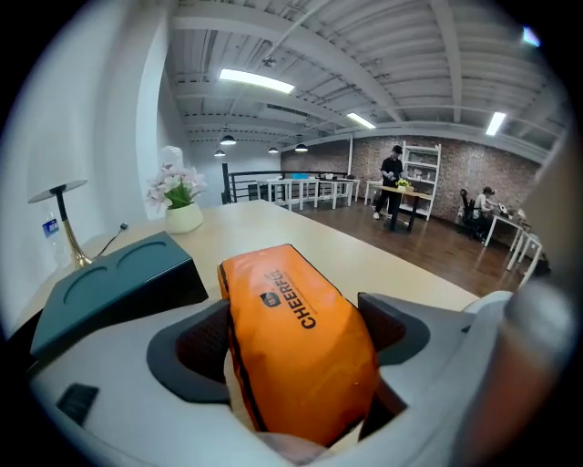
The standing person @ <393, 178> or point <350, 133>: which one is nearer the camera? the standing person @ <393, 178>
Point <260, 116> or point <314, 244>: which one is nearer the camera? point <314, 244>
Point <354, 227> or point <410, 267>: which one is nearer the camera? point <410, 267>
